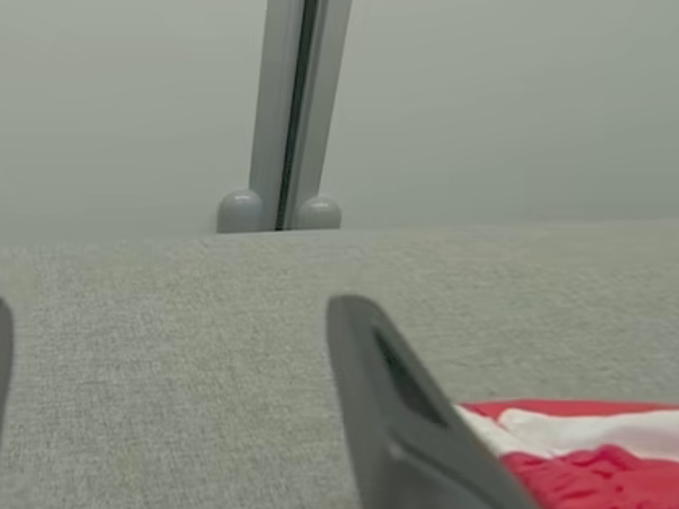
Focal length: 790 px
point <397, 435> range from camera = 85 millimetres
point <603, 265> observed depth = 396 millimetres
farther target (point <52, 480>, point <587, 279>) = Point <587, 279>
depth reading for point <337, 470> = 237 millimetres
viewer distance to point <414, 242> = 398 millimetres
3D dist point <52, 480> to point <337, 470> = 83 millimetres
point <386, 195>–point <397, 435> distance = 662 millimetres
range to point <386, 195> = 743 millimetres
